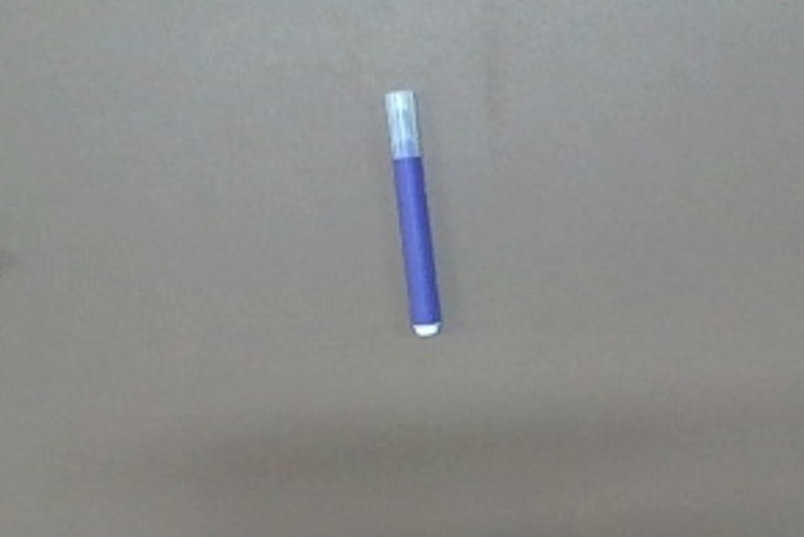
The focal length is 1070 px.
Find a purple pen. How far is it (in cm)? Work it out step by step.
Pixel: (403, 108)
Edges: (399, 91), (427, 335)
Span in the image = √((427 − 399)² + (335 − 91)²) = 246 px
Actual span ≈ 13.1 cm
Distance = focal length × actual span ÷ span in the image = 1070 × 13.1 ÷ 246 = 57.0 cm
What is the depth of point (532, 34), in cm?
56.3
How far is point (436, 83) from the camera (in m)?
0.57
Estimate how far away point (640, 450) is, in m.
0.61
